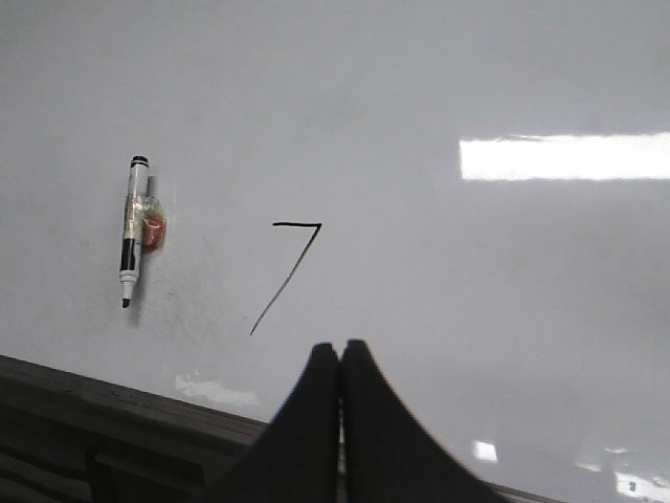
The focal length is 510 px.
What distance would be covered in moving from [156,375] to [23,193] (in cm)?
26.7

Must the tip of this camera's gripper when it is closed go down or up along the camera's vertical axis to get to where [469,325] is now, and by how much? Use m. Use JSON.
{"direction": "down", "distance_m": 0.023}

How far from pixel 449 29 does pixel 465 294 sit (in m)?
0.216

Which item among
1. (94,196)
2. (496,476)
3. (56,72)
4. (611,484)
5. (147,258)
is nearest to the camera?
(611,484)

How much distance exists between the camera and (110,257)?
0.466 metres

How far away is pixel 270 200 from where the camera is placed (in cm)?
42.5

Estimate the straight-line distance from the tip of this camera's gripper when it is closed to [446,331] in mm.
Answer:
232

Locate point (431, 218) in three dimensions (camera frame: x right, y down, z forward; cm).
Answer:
(6.6, -1.6, 36.7)

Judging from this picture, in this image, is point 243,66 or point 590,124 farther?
point 243,66

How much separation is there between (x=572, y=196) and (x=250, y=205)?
0.245 m

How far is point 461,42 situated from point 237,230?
0.766 ft

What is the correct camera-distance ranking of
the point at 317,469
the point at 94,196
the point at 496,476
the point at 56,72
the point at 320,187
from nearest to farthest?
the point at 317,469, the point at 496,476, the point at 320,187, the point at 94,196, the point at 56,72

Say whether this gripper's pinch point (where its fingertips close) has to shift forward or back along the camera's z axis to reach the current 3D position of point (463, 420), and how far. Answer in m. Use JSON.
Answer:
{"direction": "forward", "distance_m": 0.198}

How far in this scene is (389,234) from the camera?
1.230ft

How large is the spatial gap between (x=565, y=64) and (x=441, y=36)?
9.9 centimetres

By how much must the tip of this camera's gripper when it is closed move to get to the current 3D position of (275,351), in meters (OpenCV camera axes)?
(-0.047, 0.050, 0.261)

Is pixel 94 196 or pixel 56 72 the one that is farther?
pixel 56 72

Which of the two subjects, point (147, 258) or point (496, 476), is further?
point (147, 258)

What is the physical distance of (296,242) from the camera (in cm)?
40.2

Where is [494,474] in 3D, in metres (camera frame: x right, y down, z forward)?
(0.090, 0.135, 0.299)

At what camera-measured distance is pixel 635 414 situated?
0.931 ft

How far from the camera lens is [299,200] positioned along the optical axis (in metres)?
0.414

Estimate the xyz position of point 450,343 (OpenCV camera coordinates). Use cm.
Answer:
(7.2, 6.6, 33.3)

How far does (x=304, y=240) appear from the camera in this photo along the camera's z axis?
1.313 feet

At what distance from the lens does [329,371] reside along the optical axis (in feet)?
0.317

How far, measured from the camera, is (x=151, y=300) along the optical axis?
1.431 feet

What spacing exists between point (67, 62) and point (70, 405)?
0.377 metres
